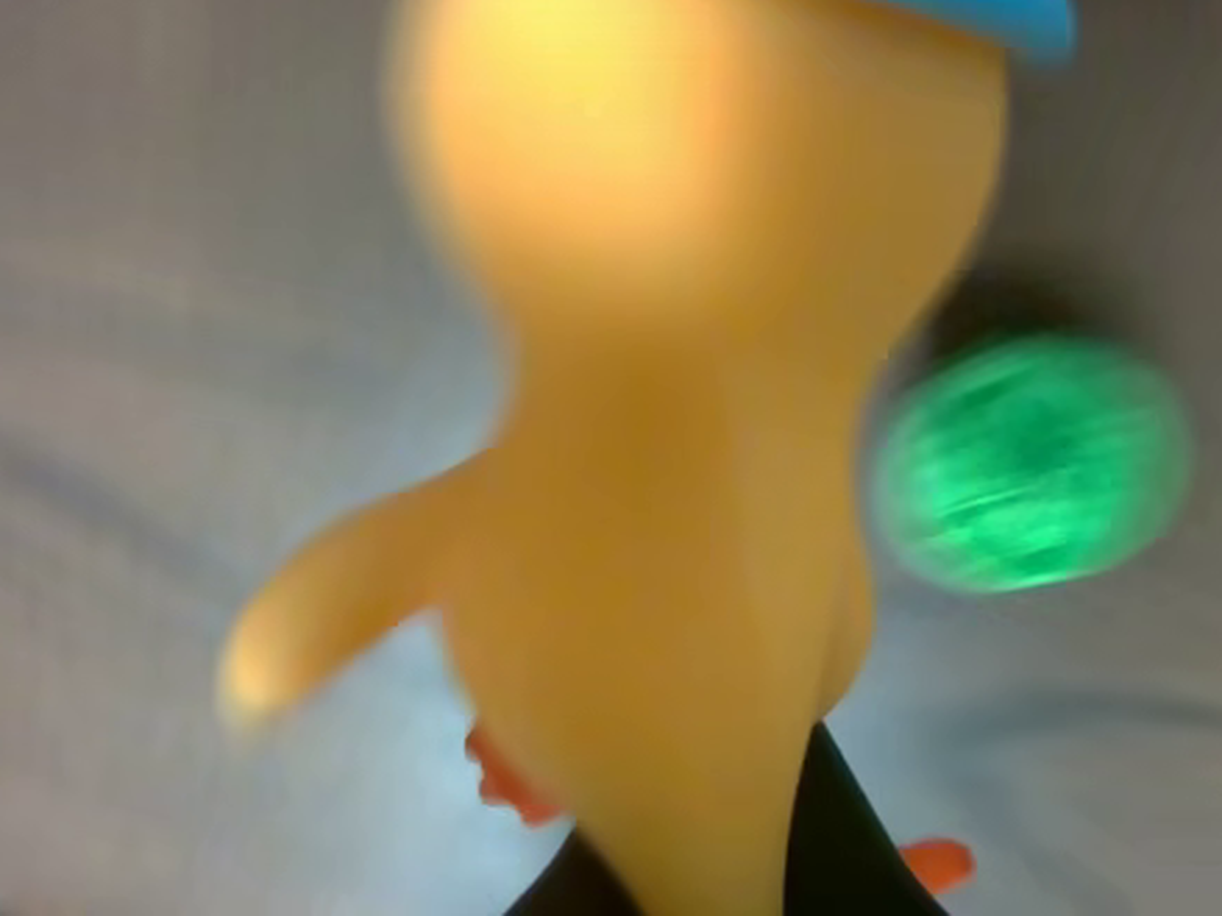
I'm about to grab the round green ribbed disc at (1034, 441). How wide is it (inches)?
3in
